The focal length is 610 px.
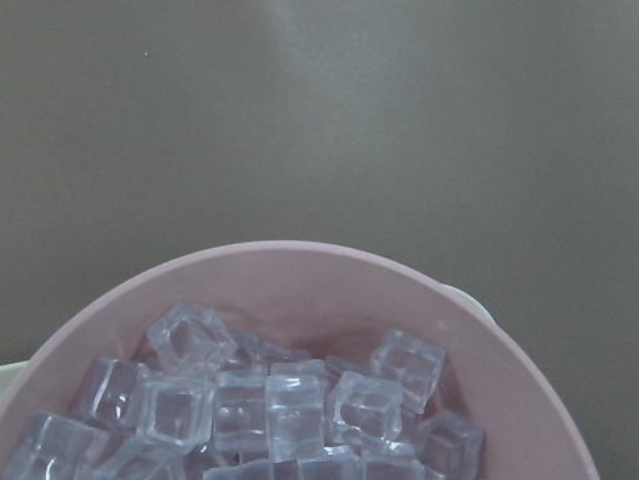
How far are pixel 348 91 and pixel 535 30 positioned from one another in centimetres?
14.9

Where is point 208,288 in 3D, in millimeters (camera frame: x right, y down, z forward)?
(-40, 18, 221)

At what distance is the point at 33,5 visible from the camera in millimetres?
361

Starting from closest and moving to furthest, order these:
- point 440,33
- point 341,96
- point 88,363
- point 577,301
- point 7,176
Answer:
point 88,363
point 7,176
point 577,301
point 341,96
point 440,33

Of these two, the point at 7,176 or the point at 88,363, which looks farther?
the point at 7,176

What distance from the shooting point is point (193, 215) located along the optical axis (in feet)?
1.061

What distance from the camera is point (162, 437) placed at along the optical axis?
8.26 inches

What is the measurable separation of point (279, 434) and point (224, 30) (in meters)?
0.260

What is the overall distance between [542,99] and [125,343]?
31.1 cm

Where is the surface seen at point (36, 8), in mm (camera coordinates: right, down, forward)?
(-169, -138, 361)

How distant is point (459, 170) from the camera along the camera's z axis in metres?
0.368

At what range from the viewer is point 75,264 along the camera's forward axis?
30.0 cm

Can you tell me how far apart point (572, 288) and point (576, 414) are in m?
0.070

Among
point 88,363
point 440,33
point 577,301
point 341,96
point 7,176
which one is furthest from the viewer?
point 440,33

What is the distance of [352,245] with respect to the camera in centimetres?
33.4

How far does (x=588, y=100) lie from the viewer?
0.411 metres

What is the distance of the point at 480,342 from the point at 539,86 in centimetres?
24.5

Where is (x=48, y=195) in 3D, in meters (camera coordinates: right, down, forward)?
(-0.141, -0.023, 0.313)

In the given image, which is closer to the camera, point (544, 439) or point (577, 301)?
point (544, 439)

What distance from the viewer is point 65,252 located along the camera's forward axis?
0.990 ft

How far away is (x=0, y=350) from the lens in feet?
0.906

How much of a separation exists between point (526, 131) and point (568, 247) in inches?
3.13
